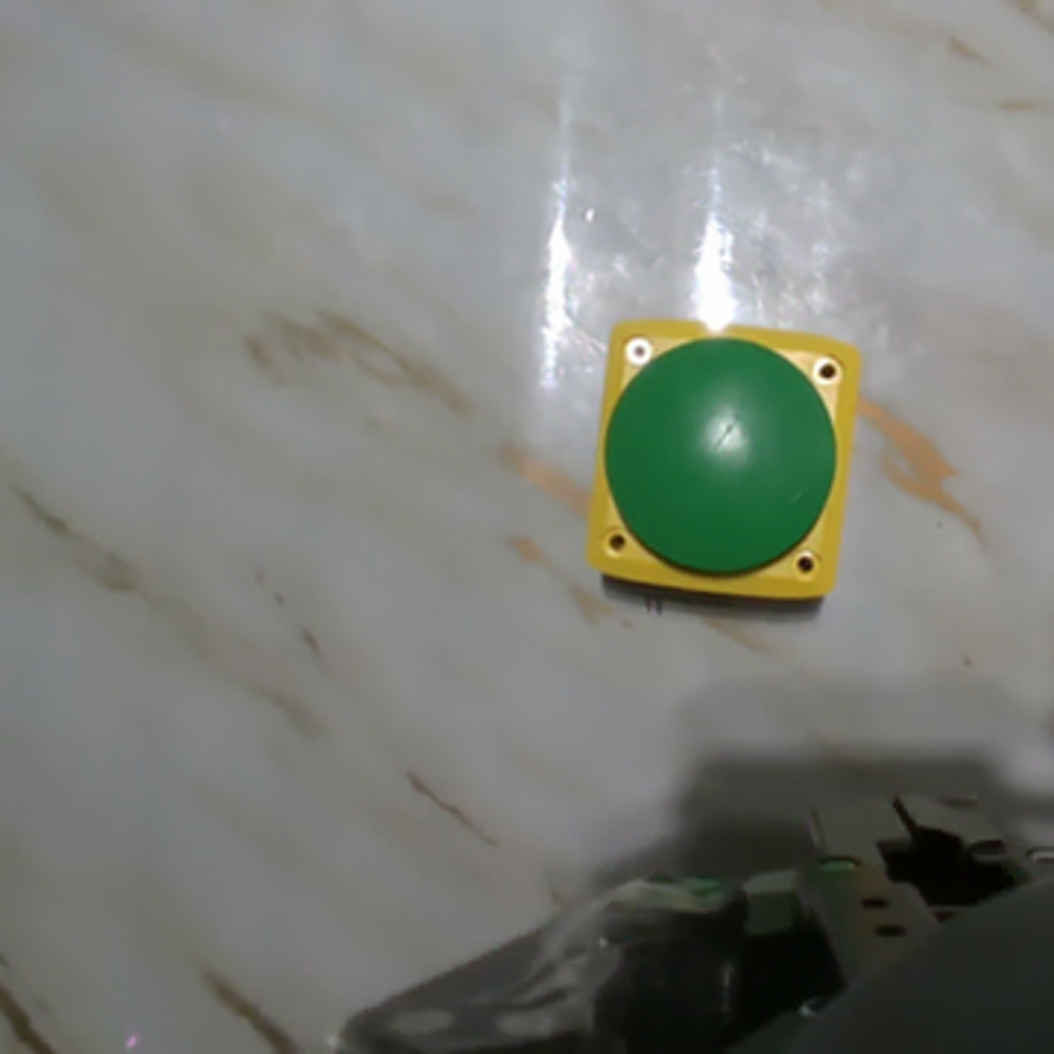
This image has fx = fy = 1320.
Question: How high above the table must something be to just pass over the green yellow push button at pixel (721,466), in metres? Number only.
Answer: 0.085

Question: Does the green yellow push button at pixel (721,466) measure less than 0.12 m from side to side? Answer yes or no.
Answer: Yes.

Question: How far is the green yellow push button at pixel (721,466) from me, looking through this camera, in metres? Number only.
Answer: 0.344

